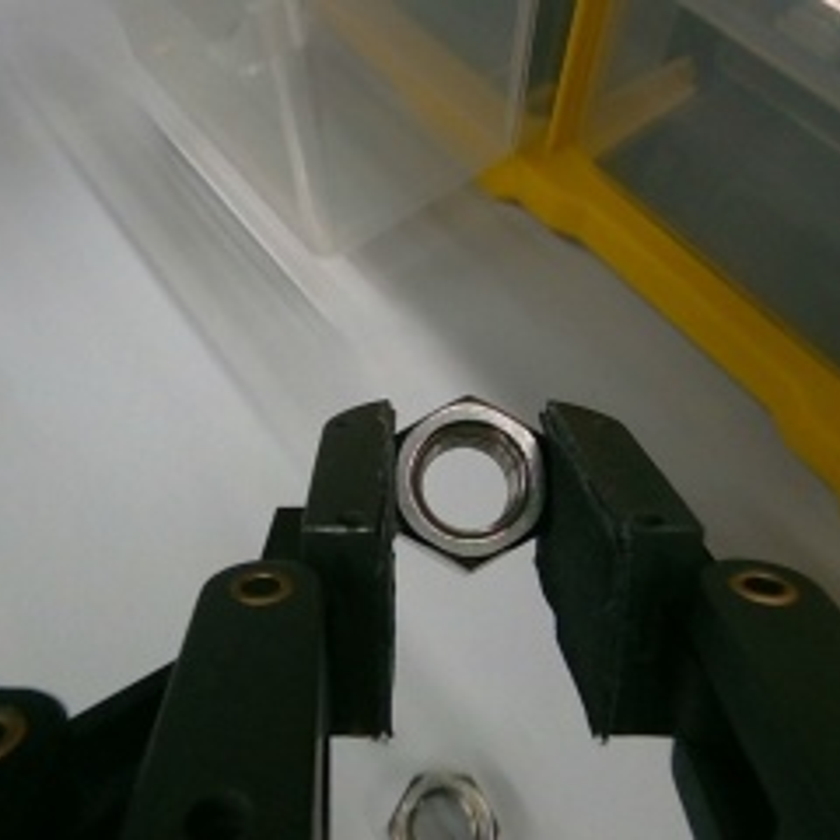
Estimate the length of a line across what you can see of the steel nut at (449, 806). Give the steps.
Physical size ~ 2.0 cm
Endpoints: (397, 806), (488, 806)
Size in pixels = 488 - 397 = 91 px
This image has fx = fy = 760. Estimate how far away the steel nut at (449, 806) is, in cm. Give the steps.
Depth = focal length * physical size / size in pixels = 760 * 2.0 / 91 = 16.7 cm
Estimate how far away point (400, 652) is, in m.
0.183
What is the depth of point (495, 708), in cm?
17.7
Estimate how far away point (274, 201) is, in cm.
21.4
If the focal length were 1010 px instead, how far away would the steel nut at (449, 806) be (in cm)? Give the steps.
Depth = focal length * physical size / size in pixels = 1010 * 2.0 / 91 = 22.2 cm
